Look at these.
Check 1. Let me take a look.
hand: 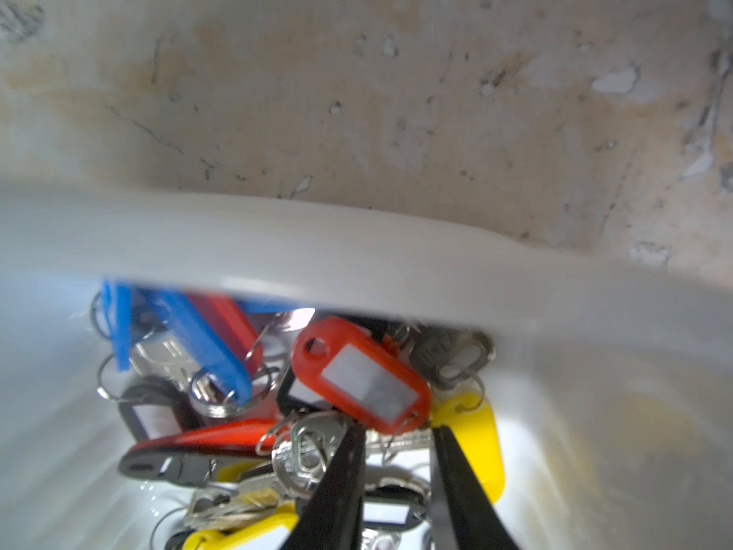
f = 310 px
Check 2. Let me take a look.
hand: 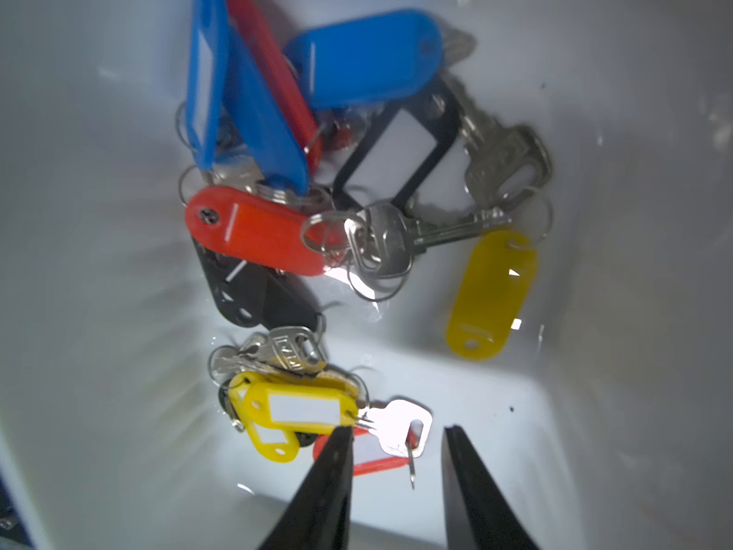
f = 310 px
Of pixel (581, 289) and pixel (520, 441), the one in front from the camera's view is pixel (581, 289).
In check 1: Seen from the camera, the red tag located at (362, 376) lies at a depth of 4in.
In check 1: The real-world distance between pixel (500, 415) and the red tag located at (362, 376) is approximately 2in.
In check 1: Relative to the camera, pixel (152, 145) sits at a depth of 3in.
